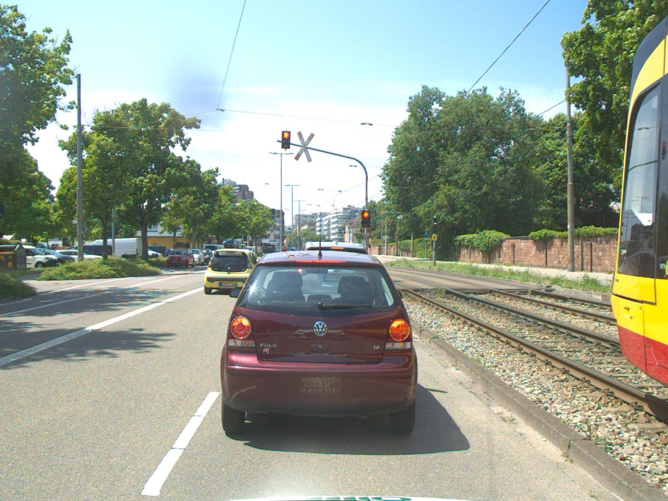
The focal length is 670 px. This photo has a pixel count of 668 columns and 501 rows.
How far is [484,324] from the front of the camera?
43.4 ft

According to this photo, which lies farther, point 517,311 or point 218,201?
point 218,201

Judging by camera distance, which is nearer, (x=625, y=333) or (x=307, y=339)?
(x=307, y=339)

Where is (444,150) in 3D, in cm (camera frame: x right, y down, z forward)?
(1192, -1027, 7272)

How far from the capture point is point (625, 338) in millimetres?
6374

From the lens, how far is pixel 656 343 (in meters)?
5.56

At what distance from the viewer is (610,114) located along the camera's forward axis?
23.0 ft

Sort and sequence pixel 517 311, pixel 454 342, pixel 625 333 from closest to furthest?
pixel 625 333
pixel 454 342
pixel 517 311

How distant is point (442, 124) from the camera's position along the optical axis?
70.2m

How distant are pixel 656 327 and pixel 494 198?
62.2 metres

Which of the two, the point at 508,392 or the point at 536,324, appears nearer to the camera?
the point at 508,392

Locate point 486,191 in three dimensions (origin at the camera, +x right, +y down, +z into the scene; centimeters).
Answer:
(1526, -559, 6784)

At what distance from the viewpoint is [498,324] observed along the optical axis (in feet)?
47.0

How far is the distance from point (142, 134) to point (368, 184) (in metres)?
25.3

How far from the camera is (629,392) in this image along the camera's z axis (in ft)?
23.8

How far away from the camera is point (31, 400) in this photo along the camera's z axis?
660cm

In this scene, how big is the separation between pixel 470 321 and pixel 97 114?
33629 mm

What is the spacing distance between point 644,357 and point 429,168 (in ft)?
221

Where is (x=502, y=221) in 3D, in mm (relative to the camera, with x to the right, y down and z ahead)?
(17488, -2922, 70507)

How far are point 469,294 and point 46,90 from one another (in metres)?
16.1

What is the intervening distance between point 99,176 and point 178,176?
9172 mm

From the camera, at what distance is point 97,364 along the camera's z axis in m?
8.64

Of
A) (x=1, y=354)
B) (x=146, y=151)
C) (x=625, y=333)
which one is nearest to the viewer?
(x=625, y=333)
